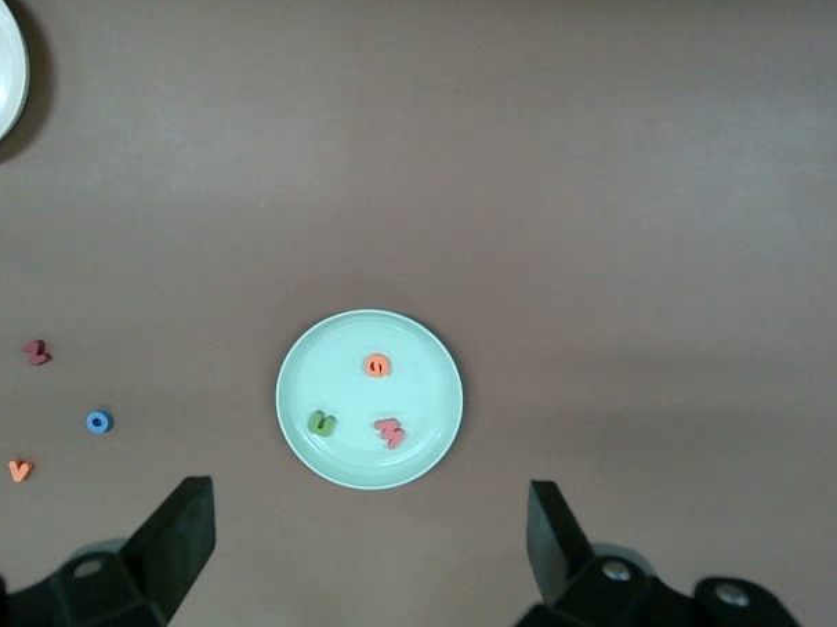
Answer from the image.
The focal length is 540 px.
From the hand's current position, the round blue plate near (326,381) is to the left.
The round blue plate sits 58.4 centimeters from the camera.
